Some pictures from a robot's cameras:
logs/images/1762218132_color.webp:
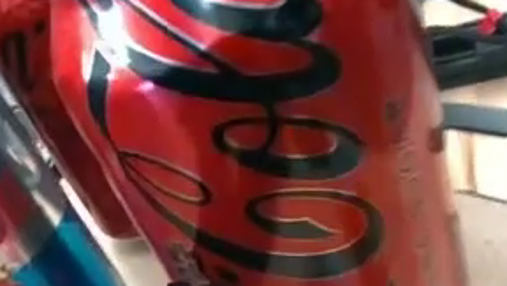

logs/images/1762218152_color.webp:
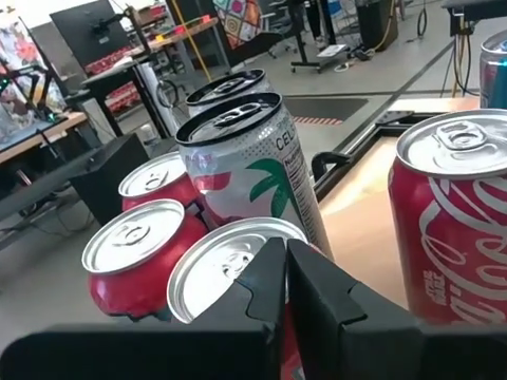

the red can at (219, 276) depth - 12.2 cm
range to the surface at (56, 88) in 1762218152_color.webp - 299.9 cm
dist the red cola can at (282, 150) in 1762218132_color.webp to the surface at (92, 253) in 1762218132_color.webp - 8.4 cm
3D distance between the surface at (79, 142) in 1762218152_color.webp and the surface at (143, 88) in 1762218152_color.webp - 92.2 cm
